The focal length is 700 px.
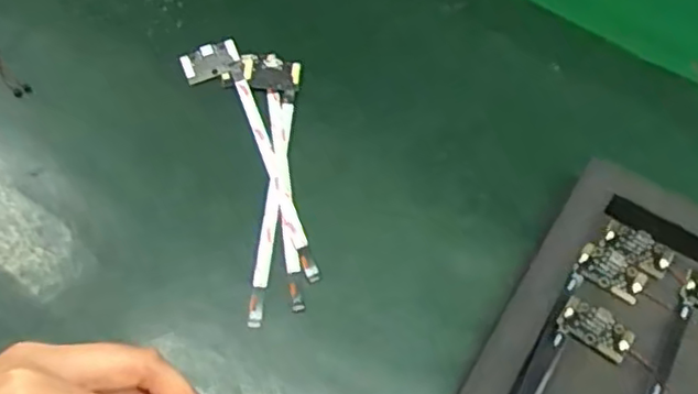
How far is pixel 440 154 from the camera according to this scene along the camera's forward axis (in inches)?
17.59

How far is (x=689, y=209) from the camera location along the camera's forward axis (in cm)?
39.6

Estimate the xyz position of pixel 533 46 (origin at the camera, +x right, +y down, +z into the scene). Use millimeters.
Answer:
(125, -102, 481)

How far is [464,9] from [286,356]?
0.899 ft

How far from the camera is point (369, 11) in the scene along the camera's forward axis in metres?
0.484

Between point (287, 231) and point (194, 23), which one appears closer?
point (287, 231)

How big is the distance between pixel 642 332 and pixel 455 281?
0.329ft

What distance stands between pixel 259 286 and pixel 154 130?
0.421 feet

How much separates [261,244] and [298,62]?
13.3 cm

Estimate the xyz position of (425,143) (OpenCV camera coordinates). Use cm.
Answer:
(4.9, -3.4, 45.0)

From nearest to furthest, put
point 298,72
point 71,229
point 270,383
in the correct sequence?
point 270,383 < point 71,229 < point 298,72

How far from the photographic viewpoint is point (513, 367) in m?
0.345

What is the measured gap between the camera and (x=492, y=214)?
0.428 metres

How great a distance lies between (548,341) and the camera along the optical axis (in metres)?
0.362

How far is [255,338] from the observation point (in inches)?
14.87

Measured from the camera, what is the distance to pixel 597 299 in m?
0.381

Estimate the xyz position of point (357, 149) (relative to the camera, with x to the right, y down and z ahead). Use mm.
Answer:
(5, -30, 442)

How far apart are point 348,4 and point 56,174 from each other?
0.728ft

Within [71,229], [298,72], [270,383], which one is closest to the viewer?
[270,383]

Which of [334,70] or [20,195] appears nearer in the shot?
[20,195]

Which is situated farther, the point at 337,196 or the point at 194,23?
the point at 194,23

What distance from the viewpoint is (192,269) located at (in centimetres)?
39.3
